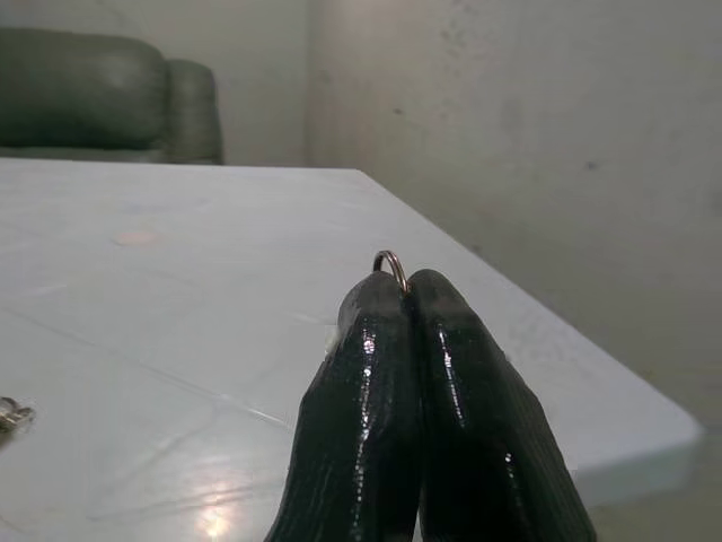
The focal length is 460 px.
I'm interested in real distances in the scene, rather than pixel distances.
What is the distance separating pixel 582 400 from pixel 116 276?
0.40 m

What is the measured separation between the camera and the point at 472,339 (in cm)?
6.9

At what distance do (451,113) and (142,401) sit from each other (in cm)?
73.5

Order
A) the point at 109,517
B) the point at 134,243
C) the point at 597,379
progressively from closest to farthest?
the point at 109,517
the point at 597,379
the point at 134,243

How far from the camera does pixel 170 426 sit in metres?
0.26

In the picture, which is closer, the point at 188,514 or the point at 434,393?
the point at 434,393

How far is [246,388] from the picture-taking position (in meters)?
0.29

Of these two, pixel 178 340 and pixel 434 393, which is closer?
pixel 434 393

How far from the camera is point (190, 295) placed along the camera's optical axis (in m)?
0.40

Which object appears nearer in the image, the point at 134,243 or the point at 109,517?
the point at 109,517

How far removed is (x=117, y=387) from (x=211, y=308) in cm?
10.8

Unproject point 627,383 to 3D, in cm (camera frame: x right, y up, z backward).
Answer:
(19.3, -8.3, -32.8)

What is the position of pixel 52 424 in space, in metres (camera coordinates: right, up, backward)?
(-0.172, -0.088, -0.256)

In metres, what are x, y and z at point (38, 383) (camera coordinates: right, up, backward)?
(-0.200, -0.072, -0.285)

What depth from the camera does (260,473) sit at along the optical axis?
0.23m

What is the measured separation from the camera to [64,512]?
0.688 ft

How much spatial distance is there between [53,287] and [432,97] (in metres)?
0.72

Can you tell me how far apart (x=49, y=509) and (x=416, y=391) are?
0.749 ft

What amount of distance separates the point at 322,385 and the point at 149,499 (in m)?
0.20

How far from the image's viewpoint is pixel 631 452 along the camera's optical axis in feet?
0.88

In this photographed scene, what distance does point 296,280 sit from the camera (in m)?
0.44

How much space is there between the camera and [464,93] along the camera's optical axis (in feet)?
2.68

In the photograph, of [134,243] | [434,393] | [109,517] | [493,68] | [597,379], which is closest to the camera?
[434,393]
